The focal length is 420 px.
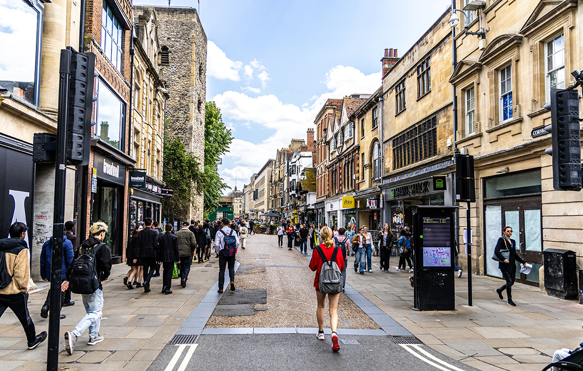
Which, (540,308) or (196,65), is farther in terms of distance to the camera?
(196,65)

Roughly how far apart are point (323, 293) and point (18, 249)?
13.7 ft

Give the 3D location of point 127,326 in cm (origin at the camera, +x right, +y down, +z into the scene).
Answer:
(-274, 235, 699)

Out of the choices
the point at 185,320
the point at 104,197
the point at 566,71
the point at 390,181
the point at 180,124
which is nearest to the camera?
the point at 185,320

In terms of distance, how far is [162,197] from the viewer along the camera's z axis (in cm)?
2866

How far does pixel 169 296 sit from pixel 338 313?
4105 millimetres

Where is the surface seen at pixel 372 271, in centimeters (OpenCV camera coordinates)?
(308, 326, 1607)

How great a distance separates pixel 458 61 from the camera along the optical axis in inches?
653

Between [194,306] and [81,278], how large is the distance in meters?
3.48

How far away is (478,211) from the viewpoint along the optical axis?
1508cm

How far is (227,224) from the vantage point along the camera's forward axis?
34.8 feet

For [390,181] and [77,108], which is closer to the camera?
[77,108]

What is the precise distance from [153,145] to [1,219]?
54.5ft

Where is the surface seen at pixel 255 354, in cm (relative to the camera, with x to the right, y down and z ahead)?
(-48, 227, 565)

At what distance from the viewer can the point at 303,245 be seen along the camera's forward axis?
1018 inches

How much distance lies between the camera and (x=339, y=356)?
223 inches

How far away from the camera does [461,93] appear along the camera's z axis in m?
16.6

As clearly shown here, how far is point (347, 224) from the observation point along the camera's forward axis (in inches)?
1266

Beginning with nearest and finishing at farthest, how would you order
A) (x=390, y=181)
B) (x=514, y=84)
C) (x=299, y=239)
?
(x=514, y=84), (x=390, y=181), (x=299, y=239)

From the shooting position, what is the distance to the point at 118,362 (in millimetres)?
5211

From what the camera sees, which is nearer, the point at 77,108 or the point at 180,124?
the point at 77,108

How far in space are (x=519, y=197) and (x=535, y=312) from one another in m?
5.29

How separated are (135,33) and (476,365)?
820 inches
